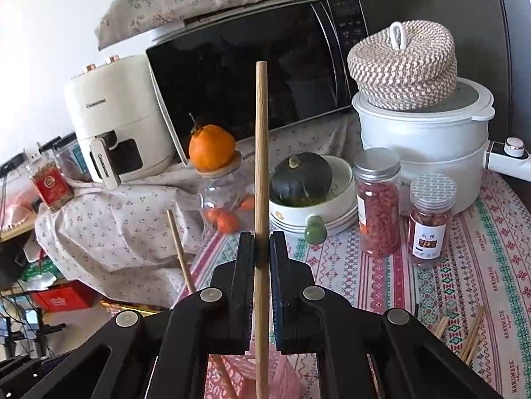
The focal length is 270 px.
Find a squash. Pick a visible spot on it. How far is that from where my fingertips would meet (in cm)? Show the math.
Where the fingertips would meet: at (265, 246), depth ≈ 12.9 cm
Squash: at (212, 146), depth ≈ 43.0 cm
Forward = object depth - fingertip depth = 43.0 - 12.9 = 30.1 cm
Right of the fingertips ≈ -8.1 cm
Down from the fingertips ≈ -7.6 cm
Distance = sqrt(forward^2 + right^2 + down^2) = sqrt(30.1^2 + (-8.1)^2 + (-7.6)^2) = 32.1 cm
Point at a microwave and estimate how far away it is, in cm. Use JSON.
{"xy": [202, 63], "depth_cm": 47.6}
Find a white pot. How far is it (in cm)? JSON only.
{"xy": [444, 138], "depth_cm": 28.7}
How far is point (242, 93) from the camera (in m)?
0.52
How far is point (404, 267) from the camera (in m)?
0.32
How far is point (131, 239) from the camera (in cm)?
58.0
